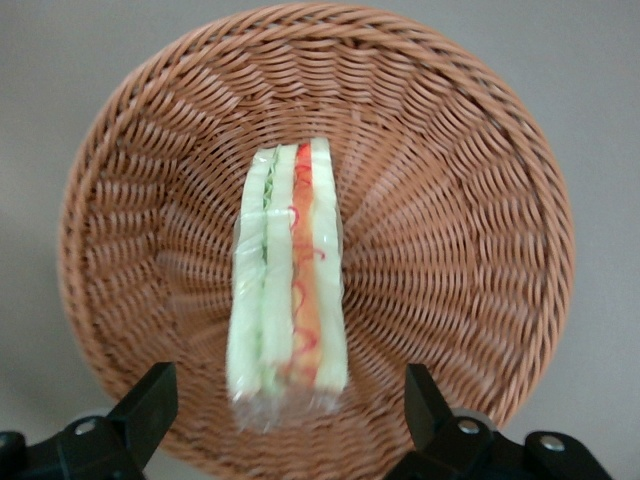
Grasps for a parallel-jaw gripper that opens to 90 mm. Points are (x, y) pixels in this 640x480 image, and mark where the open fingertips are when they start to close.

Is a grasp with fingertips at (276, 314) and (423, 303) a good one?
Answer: No

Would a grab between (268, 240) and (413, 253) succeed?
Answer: No

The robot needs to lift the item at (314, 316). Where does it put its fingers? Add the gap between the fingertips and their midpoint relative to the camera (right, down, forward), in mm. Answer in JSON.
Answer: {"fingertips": [[215, 315], [367, 324]], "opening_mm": 70, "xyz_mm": [-15, 34, 178]}

